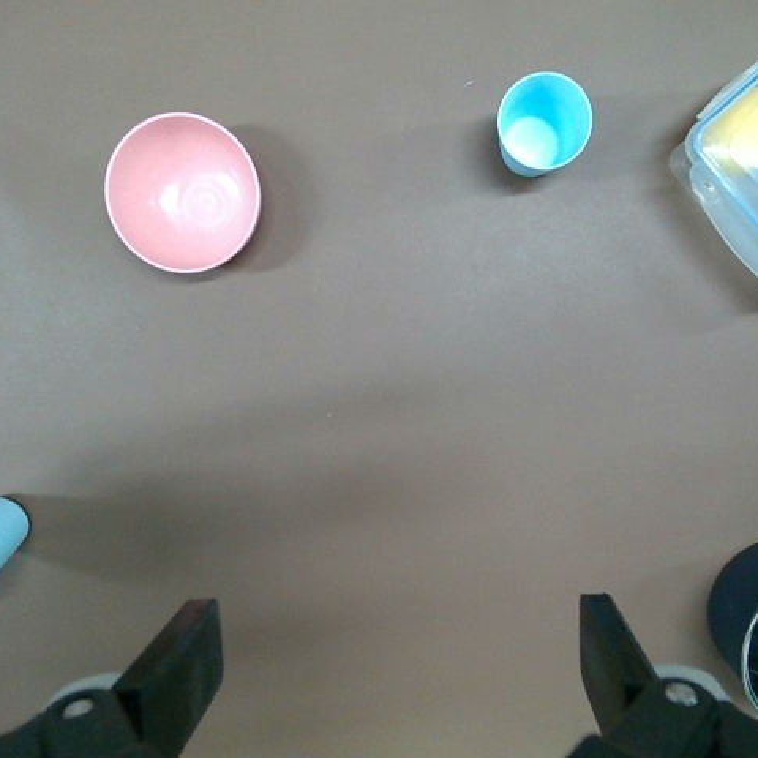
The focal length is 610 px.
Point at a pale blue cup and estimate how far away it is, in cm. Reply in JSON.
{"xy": [545, 111], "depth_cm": 54.3}
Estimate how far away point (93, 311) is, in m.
0.589
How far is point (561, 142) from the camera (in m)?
0.550
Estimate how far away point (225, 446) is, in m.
0.608
